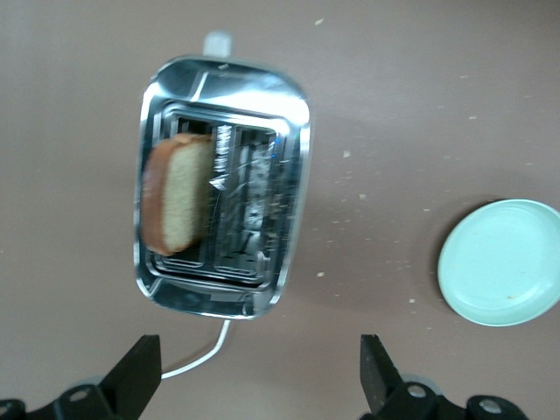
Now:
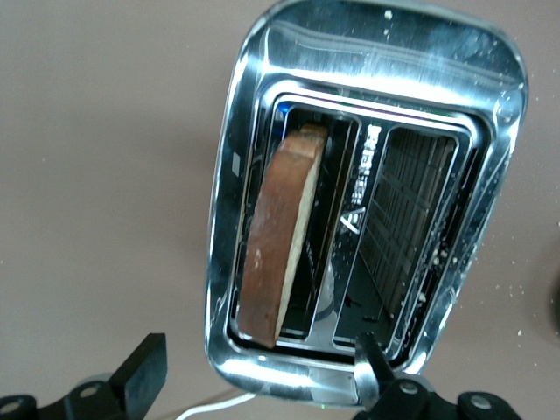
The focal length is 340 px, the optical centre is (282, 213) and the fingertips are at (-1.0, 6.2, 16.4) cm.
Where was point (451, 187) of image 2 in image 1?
[274, 162]
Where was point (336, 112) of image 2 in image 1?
[204, 119]
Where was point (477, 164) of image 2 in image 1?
[287, 146]
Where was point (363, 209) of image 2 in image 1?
[224, 175]
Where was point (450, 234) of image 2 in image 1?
[276, 190]
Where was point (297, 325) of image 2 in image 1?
[195, 259]
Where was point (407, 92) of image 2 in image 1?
[239, 106]
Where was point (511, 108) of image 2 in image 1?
[300, 113]
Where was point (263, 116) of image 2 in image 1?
[163, 123]
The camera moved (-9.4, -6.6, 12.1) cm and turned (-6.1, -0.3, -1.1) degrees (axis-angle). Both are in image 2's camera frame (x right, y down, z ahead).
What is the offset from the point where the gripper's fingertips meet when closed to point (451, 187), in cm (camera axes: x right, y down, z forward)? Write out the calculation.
In image 1: (274, 162)
Lens distortion: small
Corrected for the turn = (274, 162) rotated by (6.1, 0.3, 1.1) degrees = (277, 124)
Shift in x = 277 - 451 = -174 px
Pixels from centre = 277 - 282 = -5 px
Depth = (focal length * move right - pixels from centre * move ahead) / shift = (340 * (-9.4) - (-5) * 12.1) / (-174) = (-3196 - (-60.5)) / (-174) = -3135.5 / (-174) = 18.0 cm
Right of the camera = (x - centre x) * depth / focal length = (451 - 282) * 18.0 / 340 = 8.9 cm
Down from the camera = (y - centre y) * depth / focal length = (187 - 213) * 18.0 / 340 = -1.4 cm
From the fingertips = (right, down, depth) - fingertips = (8.9, -1.4, 18.0) - (-1.0, 6.2, 16.4) = (9.9, -7.6, 1.6) cm
Would the fingertips close on that exact spot? no
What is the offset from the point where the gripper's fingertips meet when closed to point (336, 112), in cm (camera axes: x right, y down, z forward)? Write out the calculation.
In image 1: (204, 119)
Lens distortion: small
Corrected for the turn = (204, 119) rotated by (6.1, 0.3, 1.1) degrees = (205, 77)
Shift in x = 205 - 336 = -131 px
Pixels from centre = 205 - 282 = -77 px
Depth = (focal length * move right - pixels from centre * move ahead) / shift = (340 * (-9.4) - (-77) * 12.1) / (-131) = (-3196 - (-931.7)) / (-131) = -2264.3 / (-131) = 17.3 cm
Right of the camera = (x - centre x) * depth / focal length = (336 - 282) * 17.3 / 340 = 2.7 cm
Down from the camera = (y - centre y) * depth / focal length = (112 - 213) * 17.3 / 340 = -5.1 cm
From the fingertips = (right, down, depth) - fingertips = (2.7, -5.1, 17.3) - (-1.0, 6.2, 16.4) = (3.7, -11.3, 0.9) cm
Would the fingertips close on that exact spot? no
